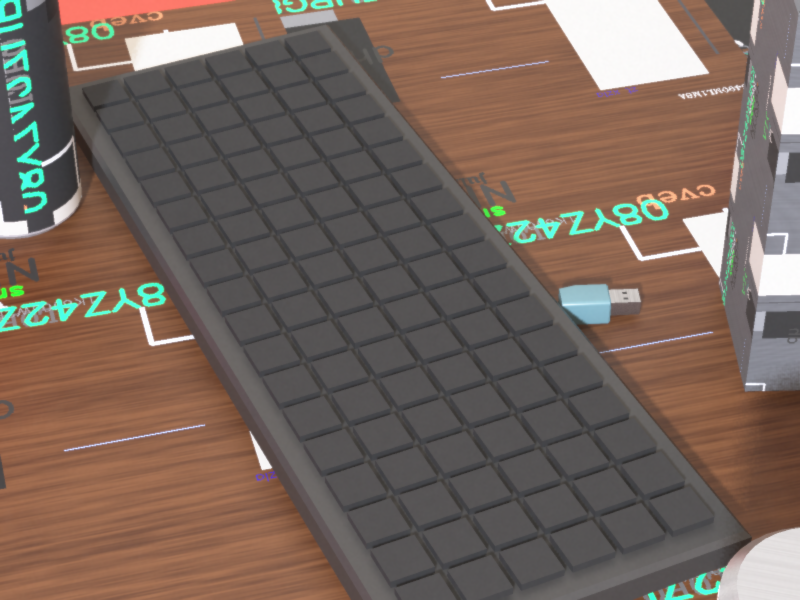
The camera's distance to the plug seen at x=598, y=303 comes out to 0.785 m.
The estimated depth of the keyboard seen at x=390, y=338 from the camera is 0.760 m.
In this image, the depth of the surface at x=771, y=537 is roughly 0.519 m.
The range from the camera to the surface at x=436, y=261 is 0.796 m.
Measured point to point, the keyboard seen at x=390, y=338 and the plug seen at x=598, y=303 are 0.085 m apart.
